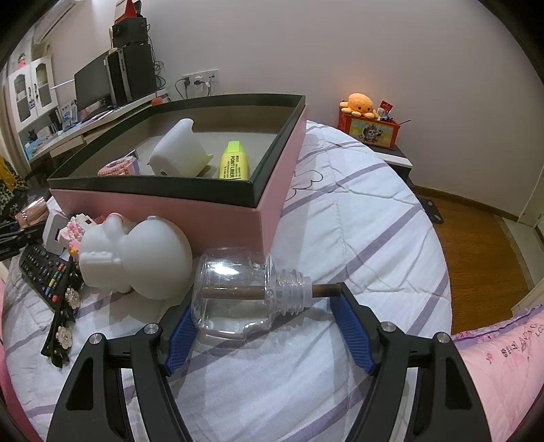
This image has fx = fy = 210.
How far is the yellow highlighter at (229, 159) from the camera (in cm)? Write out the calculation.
Actual span ≈ 2.5 cm
Opposite edges: (220, 159), (247, 160)
Span in the image = sqrt((247 - 220)^2 + (160 - 159)^2) = 27 px
Depth = focal length * actual span / span in the image = 210 * 2.5 / 27 = 19.4 cm
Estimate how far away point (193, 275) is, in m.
0.124
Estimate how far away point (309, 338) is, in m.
0.095
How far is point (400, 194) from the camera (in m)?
0.177
